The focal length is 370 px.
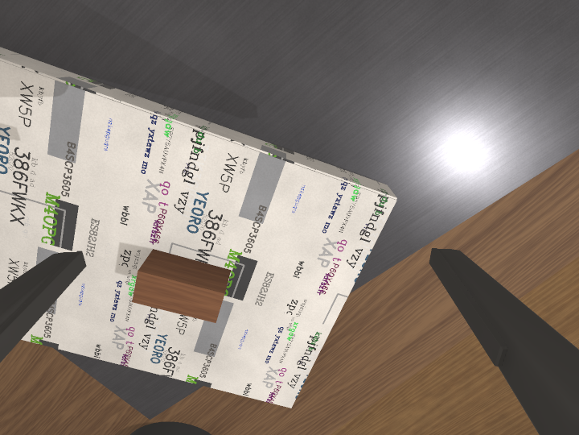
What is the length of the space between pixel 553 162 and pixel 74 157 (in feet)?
0.88

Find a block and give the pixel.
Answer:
(181, 285)

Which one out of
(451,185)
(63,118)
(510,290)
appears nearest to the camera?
(63,118)

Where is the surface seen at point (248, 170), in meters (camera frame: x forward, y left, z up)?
(0.194, 0.021, 0.025)

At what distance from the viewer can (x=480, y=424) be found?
1372mm

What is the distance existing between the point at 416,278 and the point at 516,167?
0.296ft

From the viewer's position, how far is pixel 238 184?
0.20 meters

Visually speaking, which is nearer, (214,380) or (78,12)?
(78,12)

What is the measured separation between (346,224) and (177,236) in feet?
0.31

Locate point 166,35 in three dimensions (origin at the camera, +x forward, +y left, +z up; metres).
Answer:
(0.190, 0.063, 0.093)

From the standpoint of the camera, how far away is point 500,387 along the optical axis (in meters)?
1.30

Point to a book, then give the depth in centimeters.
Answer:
(182, 204), 20.2 centimeters

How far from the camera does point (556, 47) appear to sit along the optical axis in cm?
19.3

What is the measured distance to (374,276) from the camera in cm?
24.8

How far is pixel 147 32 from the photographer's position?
0.19m

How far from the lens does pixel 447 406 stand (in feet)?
4.37

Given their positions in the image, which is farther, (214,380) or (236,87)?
(214,380)

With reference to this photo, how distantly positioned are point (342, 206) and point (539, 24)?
0.14 m

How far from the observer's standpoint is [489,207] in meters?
0.23
